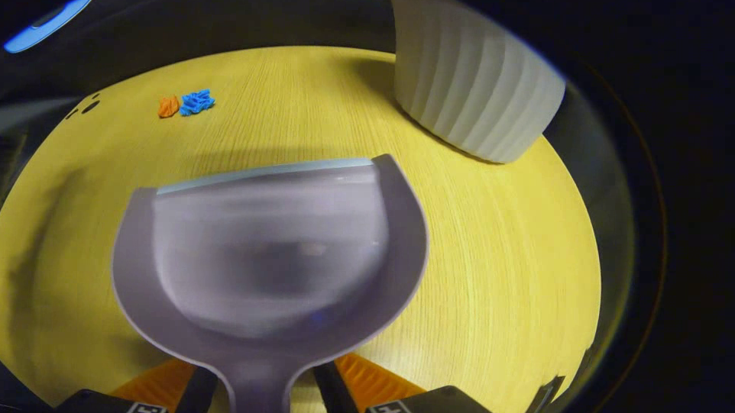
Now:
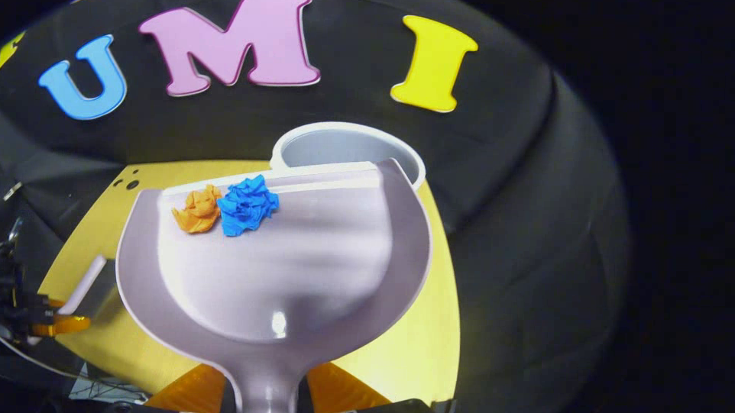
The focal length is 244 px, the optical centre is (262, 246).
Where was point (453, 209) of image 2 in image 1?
hidden
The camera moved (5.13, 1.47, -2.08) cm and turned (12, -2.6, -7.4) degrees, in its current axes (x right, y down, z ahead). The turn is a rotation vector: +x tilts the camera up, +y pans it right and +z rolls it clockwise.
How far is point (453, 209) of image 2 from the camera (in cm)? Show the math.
In image 1: hidden, so can't triangulate
Depth by eye ≈ 48.2 cm
